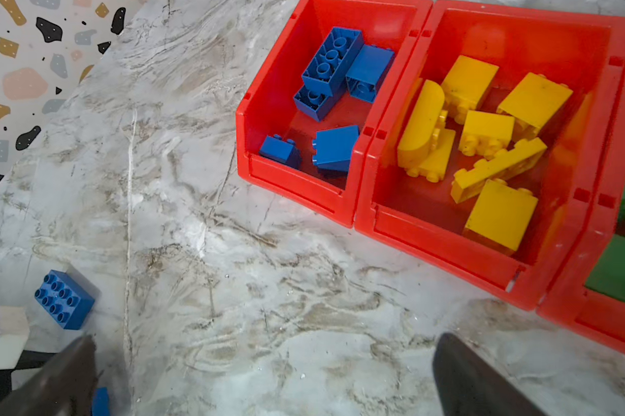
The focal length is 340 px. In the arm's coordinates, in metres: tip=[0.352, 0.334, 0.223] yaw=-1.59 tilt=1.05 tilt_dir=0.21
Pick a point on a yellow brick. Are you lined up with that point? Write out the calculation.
Yellow brick: at (534, 101)
Spot straight below the gripper: (358, 367)
Offset right in the image ≈ 0.160 m
Offset up in the image ≈ 0.161 m
Image right, in the arm's axes = (cos(yaw), sin(yaw)) = (cos(-1.59), sin(-1.59)) = (-0.019, -1.000)
Image up, in the arm's axes = (-sin(yaw), cos(yaw)) = (1.000, -0.019)
Move = offset right × image right + offset up × image up = 0.160 × (-0.019, -1.000) + 0.161 × (1.000, -0.019) = (0.158, -0.163) m
Target = tip + move = (0.352, 0.334) + (0.158, -0.163) = (0.510, 0.171) m
Length of the move = √(0.158² + (-0.163)²) = 0.227 m
Lined up (within 0.02 m)? 0.227 ≥ 0.02, so no
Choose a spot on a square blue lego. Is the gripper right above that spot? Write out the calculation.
Square blue lego: at (60, 296)
Spot straight below the gripper: (358, 367)
Offset right in the image ≈ -0.295 m
Offset up in the image ≈ 0.065 m
Image right, in the arm's axes = (cos(yaw), sin(yaw)) = (cos(-1.59), sin(-1.59)) = (-0.019, -1.000)
Image up, in the arm's axes = (-sin(yaw), cos(yaw)) = (1.000, -0.019)
Move = offset right × image right + offset up × image up = -0.295 × (-0.019, -1.000) + 0.065 × (1.000, -0.019) = (0.071, 0.294) m
Target = tip + move = (0.352, 0.334) + (0.071, 0.294) = (0.423, 0.628) m
Length of the move = √(0.071² + 0.294²) = 0.302 m
Lined up (within 0.02 m)? 0.302 ≥ 0.02, so no
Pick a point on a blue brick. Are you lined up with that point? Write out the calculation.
Blue brick: at (334, 141)
Spot straight below the gripper: (358, 367)
Offset right in the image ≈ 0.009 m (measured parallel to the ground, though from here the point appears left of the landing spot)
Offset up in the image ≈ 0.164 m
Image right, in the arm's axes = (cos(yaw), sin(yaw)) = (cos(-1.59), sin(-1.59)) = (-0.019, -1.000)
Image up, in the arm's axes = (-sin(yaw), cos(yaw)) = (1.000, -0.019)
Move = offset right × image right + offset up × image up = 0.009 × (-0.019, -1.000) + 0.164 × (1.000, -0.019) = (0.164, -0.012) m
Target = tip + move = (0.352, 0.334) + (0.164, -0.012) = (0.516, 0.322) m
Length of the move = √(0.164² + (-0.012)²) = 0.164 m
Lined up (within 0.02 m)? 0.164 ≥ 0.02, so no
